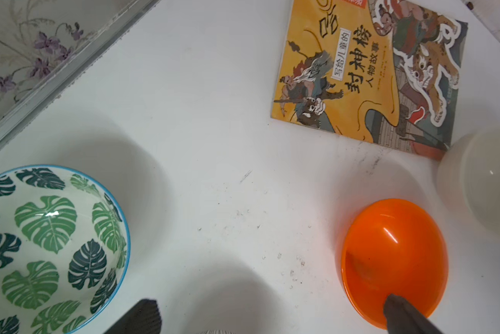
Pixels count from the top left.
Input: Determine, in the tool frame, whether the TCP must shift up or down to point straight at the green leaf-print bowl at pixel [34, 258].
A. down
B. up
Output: A
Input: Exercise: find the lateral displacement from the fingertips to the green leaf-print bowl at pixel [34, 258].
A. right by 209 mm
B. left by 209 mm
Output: B
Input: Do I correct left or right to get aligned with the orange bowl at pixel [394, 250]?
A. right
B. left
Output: A
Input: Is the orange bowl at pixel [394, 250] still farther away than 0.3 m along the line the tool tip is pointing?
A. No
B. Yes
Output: A
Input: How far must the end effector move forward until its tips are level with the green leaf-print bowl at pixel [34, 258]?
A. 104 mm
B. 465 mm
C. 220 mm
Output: A
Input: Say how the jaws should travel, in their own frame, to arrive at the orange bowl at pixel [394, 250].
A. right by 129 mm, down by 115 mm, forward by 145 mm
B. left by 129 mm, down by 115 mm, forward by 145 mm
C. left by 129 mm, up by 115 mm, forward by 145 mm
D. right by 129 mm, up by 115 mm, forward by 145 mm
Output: A
